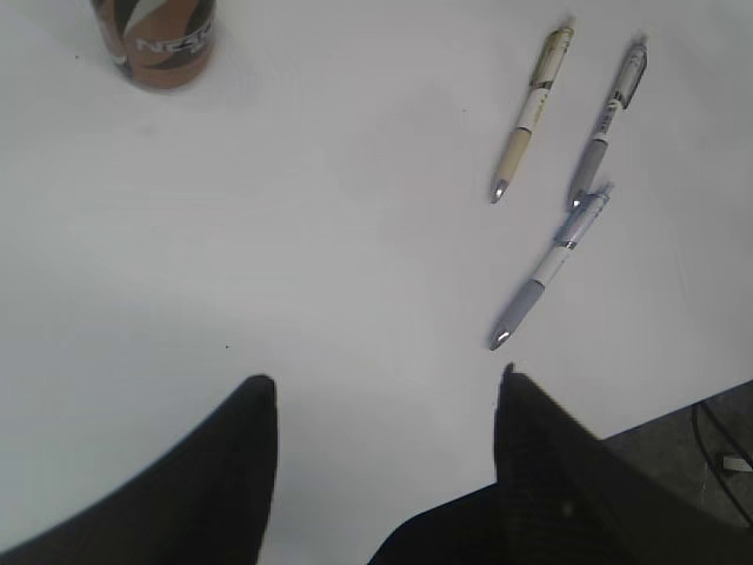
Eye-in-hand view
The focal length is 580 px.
Across and up/down, how far is the coffee bottle from where the TCP is pointing, in metres?

Left by 0.106 m, up by 0.071 m.

camera to the coffee bottle distance pls
Use metres.

0.273 m.

If the gripper moves 0.7 m in the direction it points, is it still short of the pens, or not? Return a boolean.

False

Camera view: the pens left or right of the gripper?

Right.

